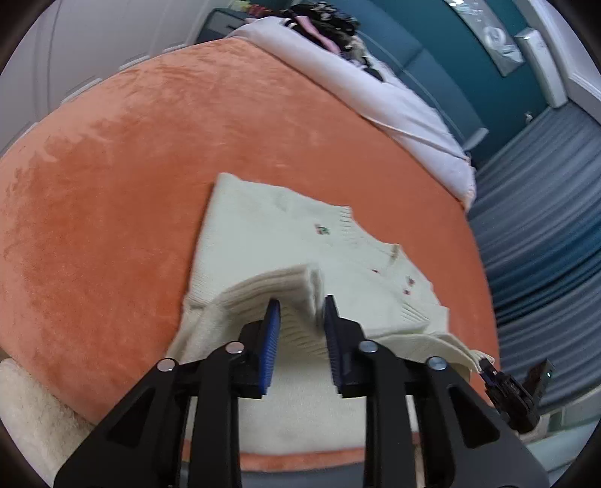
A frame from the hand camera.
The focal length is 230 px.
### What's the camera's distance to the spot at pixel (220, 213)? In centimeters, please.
25 cm.

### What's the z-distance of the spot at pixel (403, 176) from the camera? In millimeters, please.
771 mm.

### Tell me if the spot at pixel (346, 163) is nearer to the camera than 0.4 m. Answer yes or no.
No.

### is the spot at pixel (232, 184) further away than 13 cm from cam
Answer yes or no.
Yes.

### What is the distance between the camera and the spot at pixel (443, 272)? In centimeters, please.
62 cm.

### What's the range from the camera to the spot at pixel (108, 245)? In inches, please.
7 in.

